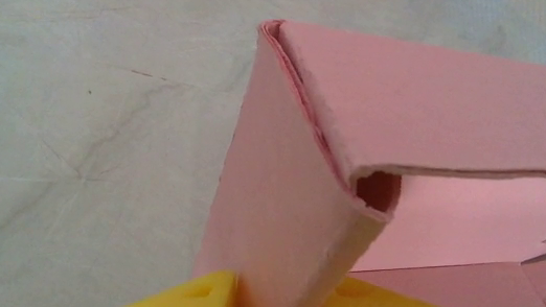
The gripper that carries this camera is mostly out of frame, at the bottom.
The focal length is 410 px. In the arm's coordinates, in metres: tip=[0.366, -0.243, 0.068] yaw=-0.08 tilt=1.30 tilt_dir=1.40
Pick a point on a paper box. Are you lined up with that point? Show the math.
Paper box: pixel (384, 154)
Where the gripper would land, going straight down: (273, 292)
Gap right in the picture ~ 0.000 m
Gap up in the picture ~ -0.006 m (as if seen from straight overhead; perspective puts the point's pixel above the landing spot)
Picture right, in the arm's axes = (cos(yaw), sin(yaw)) = (cos(-0.08), sin(-0.08)) = (0.997, -0.080)
Picture up, in the arm's axes = (-sin(yaw), cos(yaw)) = (0.080, 0.997)
Move = gap right * picture right + gap up * picture up = 0.000 * (0.997, -0.080) + (-0.006) * (0.080, 0.997) = (0.000, -0.006) m
Goal = tip + move = (0.366, -0.243) + (0.000, -0.006) = (0.366, -0.249) m
Distance to move = sqrt(0.000**2 + (-0.006)**2) = 0.006 m
Lined up (within 0.02 m)? 0.006 < 0.02, so yes
